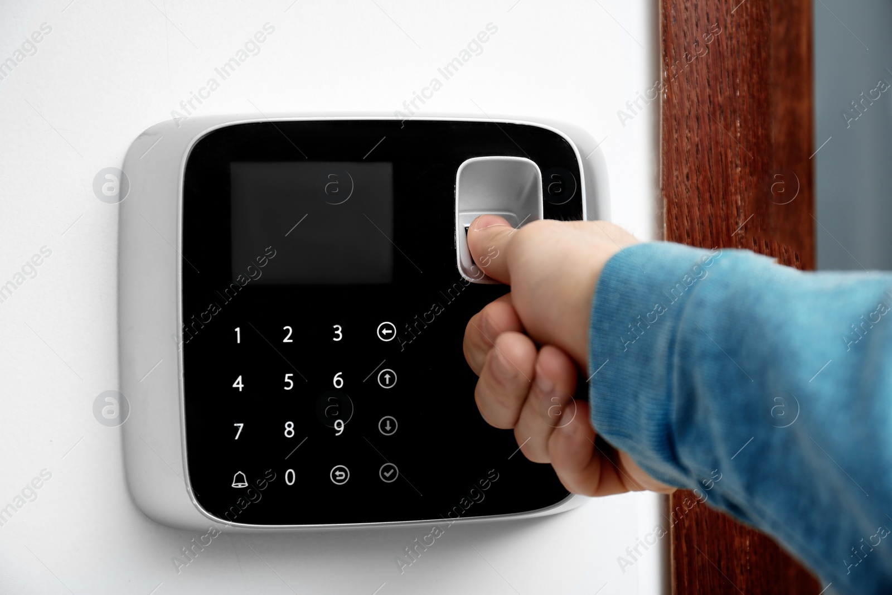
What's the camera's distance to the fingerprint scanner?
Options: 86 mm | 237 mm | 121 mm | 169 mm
237 mm
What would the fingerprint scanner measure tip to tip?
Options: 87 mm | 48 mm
48 mm
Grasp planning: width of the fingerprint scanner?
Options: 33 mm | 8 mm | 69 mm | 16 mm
33 mm
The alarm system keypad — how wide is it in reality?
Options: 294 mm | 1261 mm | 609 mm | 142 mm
142 mm
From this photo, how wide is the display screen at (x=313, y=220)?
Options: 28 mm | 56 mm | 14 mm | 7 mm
56 mm
